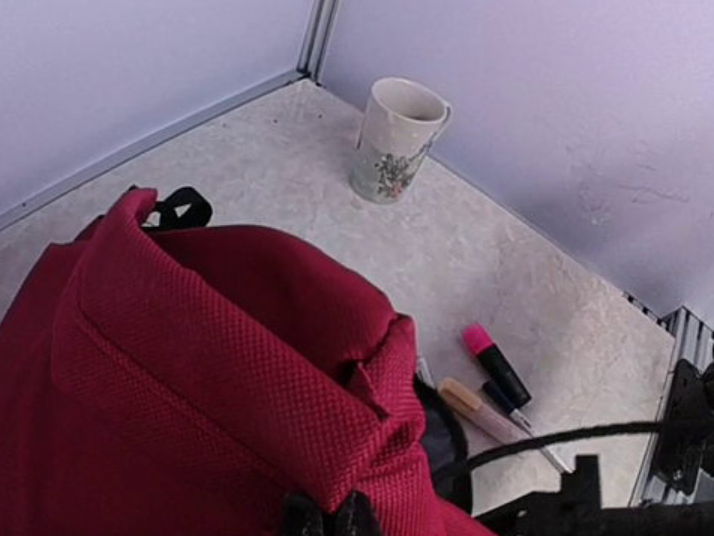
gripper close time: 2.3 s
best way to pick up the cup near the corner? grip it gently and keep it upright
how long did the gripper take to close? 2.3 s
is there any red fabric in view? yes, a large piece
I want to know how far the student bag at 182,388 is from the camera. The depth is 98 mm.
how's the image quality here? It's a bit soft and grainy, with a slight purple tint on the walls.
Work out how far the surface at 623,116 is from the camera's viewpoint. Roughly 641 mm.
